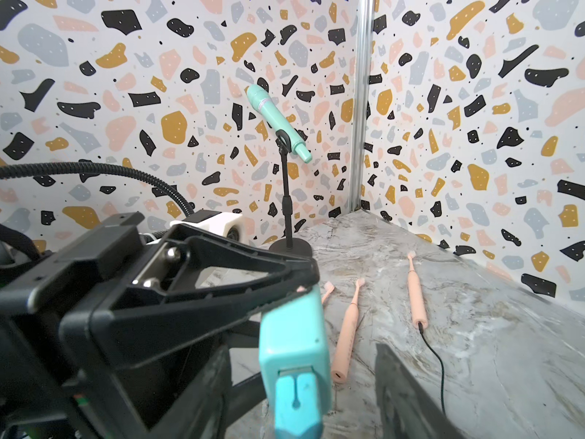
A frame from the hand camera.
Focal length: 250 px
Query: Tell which is farther away: the teal charger adapter at (292, 342) or point (491, 241).
A: the teal charger adapter at (292, 342) B: point (491, 241)
Result: B
Query: point (274, 140) vs point (144, 207), which is further away
A: point (144, 207) B: point (274, 140)
Result: B
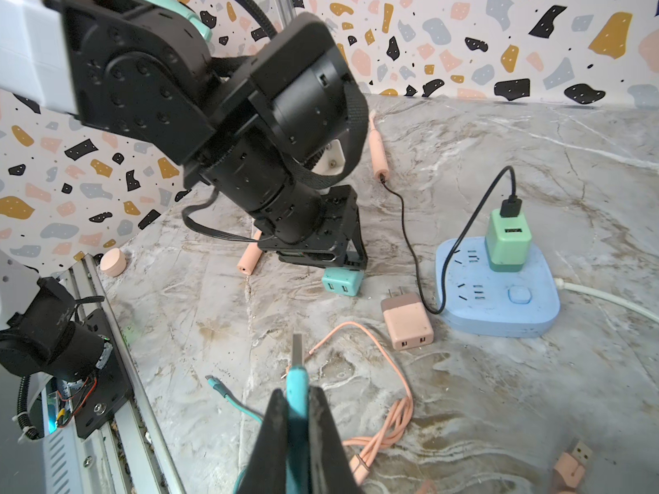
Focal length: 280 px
Query: Tell which is farther away: the pink adapter at (407, 320) or point (251, 117).
A: the pink adapter at (407, 320) B: point (251, 117)
Result: A
Query: the green adapter at (508, 243) vs point (510, 141), which is further away
A: the green adapter at (508, 243) B: point (510, 141)
Result: B
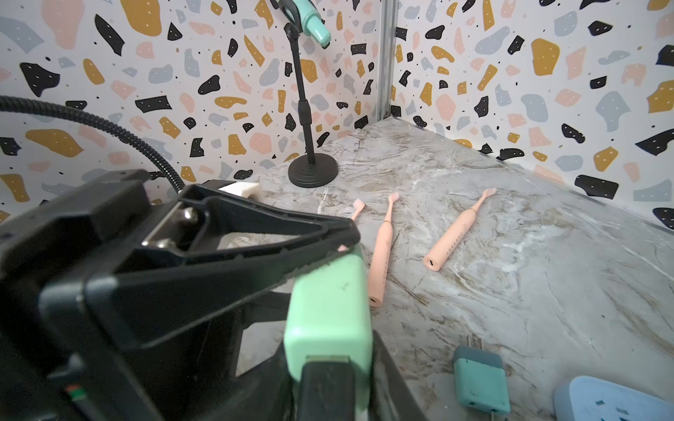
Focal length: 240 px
Query: Tell which is farther away: point (244, 50) or point (435, 143).
A: point (244, 50) B: point (435, 143)
Result: B
Query: point (233, 62) vs point (235, 271), which is further away
A: point (235, 271) B: point (233, 62)
Result: B
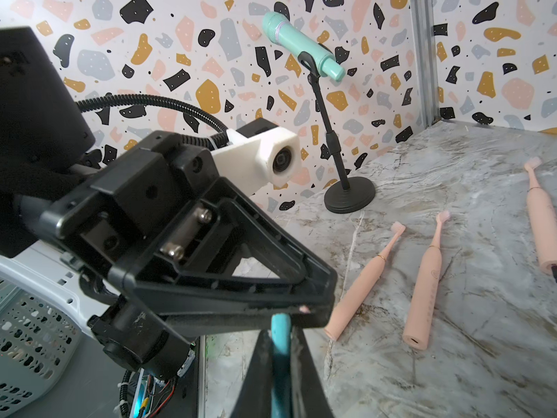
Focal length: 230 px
Query: Tell which is farther away: point (299, 93) or point (138, 160).
A: point (299, 93) B: point (138, 160)
Result: A
Query: point (468, 287) vs point (431, 385), which is further away
A: point (468, 287) B: point (431, 385)
Result: A
